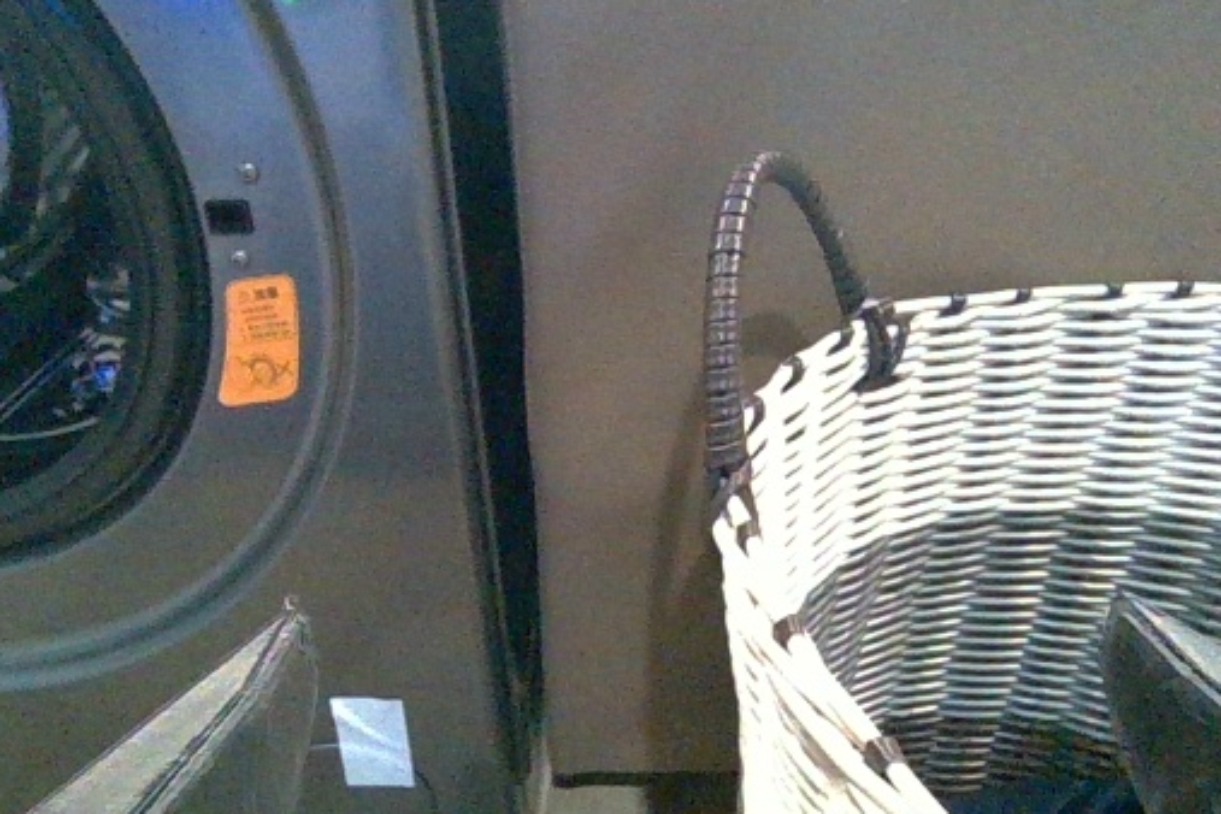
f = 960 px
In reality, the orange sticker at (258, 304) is 3.3 cm wide.
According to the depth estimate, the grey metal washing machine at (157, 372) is 44.3 cm from the camera.
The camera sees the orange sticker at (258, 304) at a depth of 42.0 cm.
